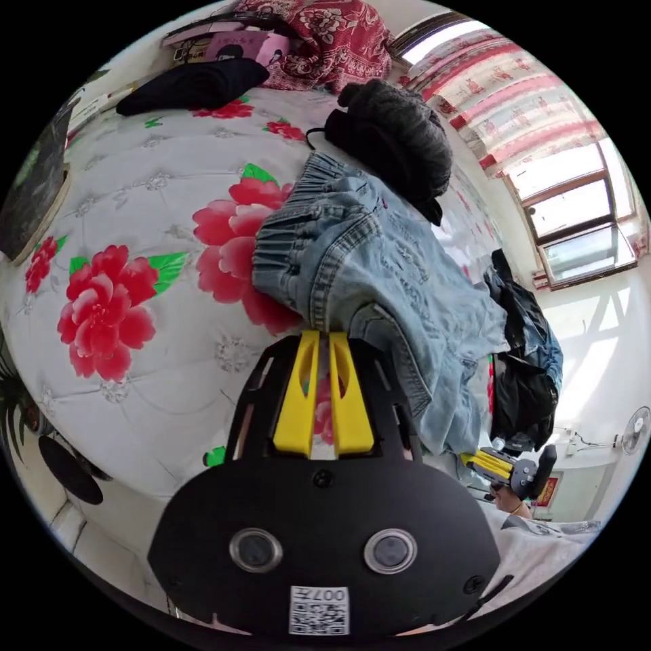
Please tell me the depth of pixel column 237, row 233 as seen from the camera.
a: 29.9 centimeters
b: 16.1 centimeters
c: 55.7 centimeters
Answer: b: 16.1 centimeters
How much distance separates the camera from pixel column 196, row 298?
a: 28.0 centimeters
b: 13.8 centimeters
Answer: b: 13.8 centimeters
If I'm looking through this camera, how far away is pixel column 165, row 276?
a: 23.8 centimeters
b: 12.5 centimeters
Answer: b: 12.5 centimeters
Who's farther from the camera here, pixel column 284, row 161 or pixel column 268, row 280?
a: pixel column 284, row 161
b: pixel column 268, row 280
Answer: a: pixel column 284, row 161
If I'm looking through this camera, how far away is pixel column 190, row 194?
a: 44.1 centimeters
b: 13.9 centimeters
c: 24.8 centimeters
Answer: b: 13.9 centimeters
